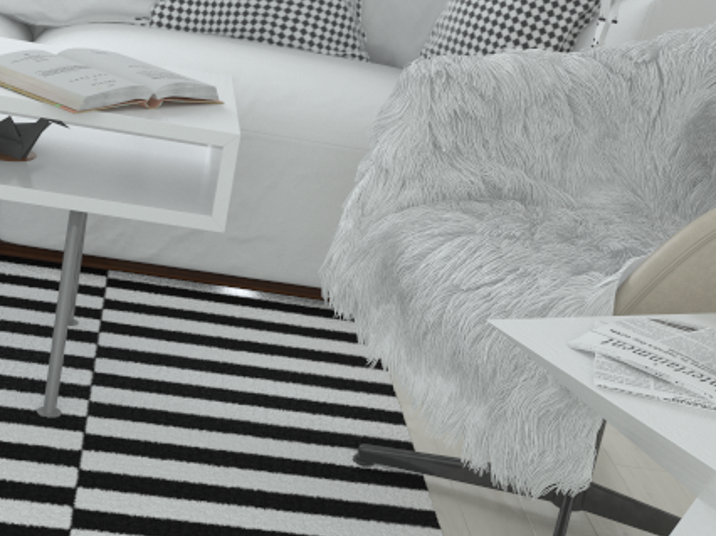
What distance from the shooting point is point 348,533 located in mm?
2226

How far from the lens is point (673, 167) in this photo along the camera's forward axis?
245cm

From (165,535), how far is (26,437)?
34 cm

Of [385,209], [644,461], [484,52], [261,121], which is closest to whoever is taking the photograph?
[385,209]

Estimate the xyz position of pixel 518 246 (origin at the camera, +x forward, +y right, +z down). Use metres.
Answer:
(2.11, 0.23, -0.03)

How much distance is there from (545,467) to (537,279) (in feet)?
0.83

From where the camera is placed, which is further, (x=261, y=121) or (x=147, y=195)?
(x=261, y=121)

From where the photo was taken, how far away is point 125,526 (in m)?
2.12

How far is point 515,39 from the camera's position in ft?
10.5

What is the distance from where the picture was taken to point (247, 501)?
2.27m

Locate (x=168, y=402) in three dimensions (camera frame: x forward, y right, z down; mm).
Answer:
(2565, -325, 232)

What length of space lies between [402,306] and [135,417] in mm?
555

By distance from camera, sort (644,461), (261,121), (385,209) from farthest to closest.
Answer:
(261,121)
(644,461)
(385,209)

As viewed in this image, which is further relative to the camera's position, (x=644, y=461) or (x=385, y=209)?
(x=644, y=461)

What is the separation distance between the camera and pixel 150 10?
338 centimetres

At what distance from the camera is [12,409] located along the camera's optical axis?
7.95 feet

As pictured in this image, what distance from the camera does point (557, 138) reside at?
244cm

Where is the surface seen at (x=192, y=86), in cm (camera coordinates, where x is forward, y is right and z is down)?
(242, -27, -29)

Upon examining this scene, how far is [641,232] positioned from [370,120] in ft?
3.11

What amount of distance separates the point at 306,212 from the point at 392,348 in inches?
35.5

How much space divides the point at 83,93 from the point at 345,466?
2.41 feet

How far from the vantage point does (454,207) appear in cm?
228

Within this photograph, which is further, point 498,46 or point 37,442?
point 498,46
